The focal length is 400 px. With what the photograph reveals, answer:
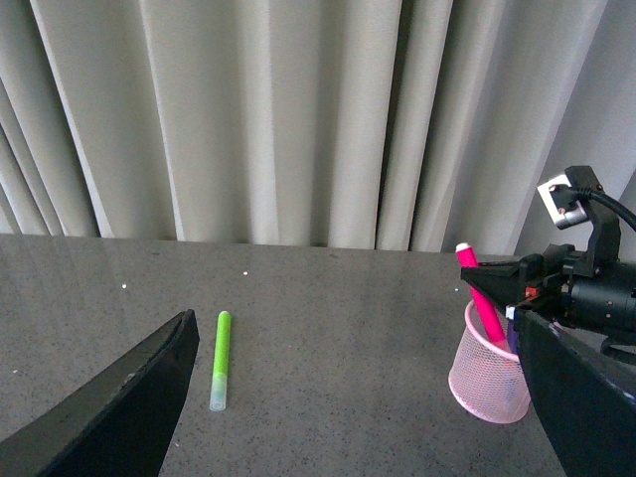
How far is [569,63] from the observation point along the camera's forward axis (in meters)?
0.501

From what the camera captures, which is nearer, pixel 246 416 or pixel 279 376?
pixel 246 416

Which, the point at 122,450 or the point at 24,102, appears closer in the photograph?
the point at 122,450

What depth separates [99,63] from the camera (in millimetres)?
520

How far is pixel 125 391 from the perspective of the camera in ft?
0.228

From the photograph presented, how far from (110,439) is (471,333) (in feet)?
1.178

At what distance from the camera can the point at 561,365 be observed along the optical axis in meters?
0.083

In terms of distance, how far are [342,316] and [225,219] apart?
0.930 feet

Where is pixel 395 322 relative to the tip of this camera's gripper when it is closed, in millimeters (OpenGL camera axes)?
(92, -81, -417)

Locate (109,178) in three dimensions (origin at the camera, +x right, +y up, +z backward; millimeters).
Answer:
(-318, 100, -603)

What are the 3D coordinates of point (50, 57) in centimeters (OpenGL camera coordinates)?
(-33.1, 23.1, -48.6)

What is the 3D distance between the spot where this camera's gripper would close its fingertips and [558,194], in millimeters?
253

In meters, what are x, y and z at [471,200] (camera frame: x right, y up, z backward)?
(0.258, 0.074, -0.665)

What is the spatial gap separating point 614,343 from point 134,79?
2.034ft

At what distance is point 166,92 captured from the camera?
0.523 m

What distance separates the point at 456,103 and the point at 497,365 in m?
0.349

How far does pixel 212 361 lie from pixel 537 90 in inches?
21.58

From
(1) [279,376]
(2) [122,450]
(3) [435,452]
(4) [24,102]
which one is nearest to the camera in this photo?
(2) [122,450]

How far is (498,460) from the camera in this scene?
36.3cm

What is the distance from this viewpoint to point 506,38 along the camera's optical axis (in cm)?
51.7

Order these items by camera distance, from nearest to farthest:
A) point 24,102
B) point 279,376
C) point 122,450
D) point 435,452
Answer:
point 122,450 → point 435,452 → point 279,376 → point 24,102

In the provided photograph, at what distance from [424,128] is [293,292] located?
29.3 cm

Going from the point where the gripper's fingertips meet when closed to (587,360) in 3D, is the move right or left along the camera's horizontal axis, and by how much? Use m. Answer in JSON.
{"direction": "right", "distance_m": 0.045}

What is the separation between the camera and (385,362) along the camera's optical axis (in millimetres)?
458

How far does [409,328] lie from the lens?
1.675ft

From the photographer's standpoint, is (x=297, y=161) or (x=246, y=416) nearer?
(x=246, y=416)

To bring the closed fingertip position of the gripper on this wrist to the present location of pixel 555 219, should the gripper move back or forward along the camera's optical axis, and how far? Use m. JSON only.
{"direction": "forward", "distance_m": 0.191}
